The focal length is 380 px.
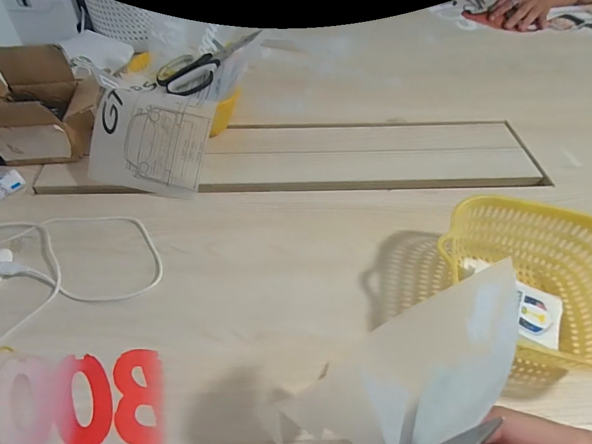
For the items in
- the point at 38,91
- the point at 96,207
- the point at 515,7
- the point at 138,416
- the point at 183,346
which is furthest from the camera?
the point at 515,7

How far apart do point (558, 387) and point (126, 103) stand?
0.555 m

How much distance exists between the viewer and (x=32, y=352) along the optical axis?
0.332 metres

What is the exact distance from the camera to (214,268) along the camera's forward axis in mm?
415

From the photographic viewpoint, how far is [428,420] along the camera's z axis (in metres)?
0.208

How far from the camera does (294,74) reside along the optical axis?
2.354 ft

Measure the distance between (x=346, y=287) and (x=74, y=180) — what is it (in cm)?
38.4

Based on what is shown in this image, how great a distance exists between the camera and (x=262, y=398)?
0.327m

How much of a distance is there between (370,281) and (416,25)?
2.362 feet

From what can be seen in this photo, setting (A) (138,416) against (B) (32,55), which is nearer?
(A) (138,416)

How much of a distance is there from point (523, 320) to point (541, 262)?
0.092 m

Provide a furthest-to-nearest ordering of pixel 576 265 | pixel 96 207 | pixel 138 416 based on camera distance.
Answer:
pixel 96 207 > pixel 576 265 > pixel 138 416

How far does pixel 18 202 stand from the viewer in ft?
1.532

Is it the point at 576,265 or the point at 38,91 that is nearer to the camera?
the point at 576,265

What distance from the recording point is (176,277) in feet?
1.317

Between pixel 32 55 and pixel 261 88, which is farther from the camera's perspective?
pixel 261 88

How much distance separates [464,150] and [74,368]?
57.1 cm

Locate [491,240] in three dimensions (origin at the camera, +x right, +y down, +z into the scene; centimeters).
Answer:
(21.4, 2.1, 43.6)

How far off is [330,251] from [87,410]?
0.281 metres

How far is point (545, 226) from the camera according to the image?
415 millimetres

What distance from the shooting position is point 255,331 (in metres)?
0.372

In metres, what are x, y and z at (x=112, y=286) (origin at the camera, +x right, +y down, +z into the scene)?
(-0.192, 0.067, 0.385)

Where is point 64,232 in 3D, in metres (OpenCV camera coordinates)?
(-0.270, 0.013, 0.427)
